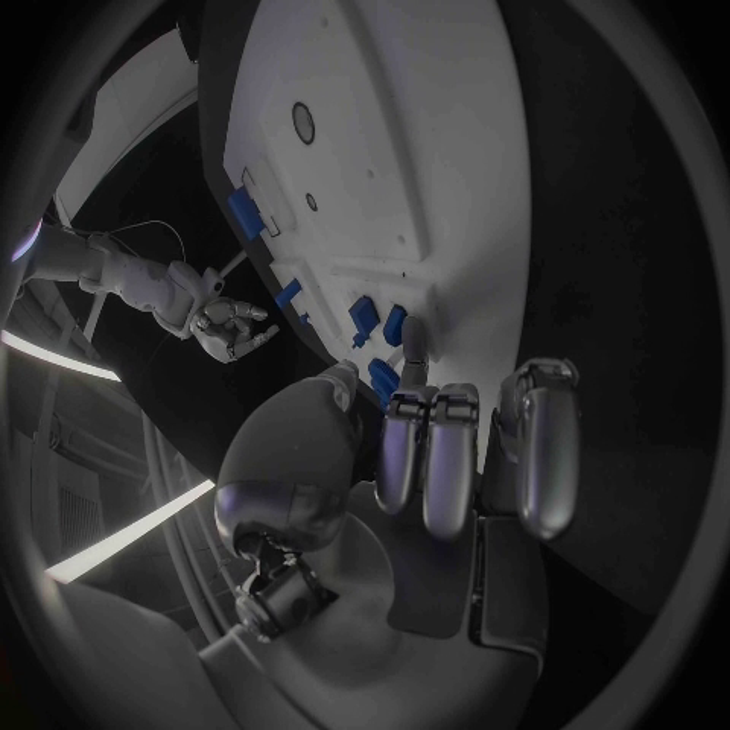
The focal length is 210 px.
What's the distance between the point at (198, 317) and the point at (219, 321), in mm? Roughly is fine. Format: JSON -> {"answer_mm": 48}
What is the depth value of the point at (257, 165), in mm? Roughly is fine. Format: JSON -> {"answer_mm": 147}
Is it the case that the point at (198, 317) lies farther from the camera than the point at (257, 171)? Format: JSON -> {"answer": true}
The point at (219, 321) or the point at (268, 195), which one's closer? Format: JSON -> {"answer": "point at (268, 195)"}
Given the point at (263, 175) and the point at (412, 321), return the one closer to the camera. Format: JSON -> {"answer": "point at (412, 321)"}
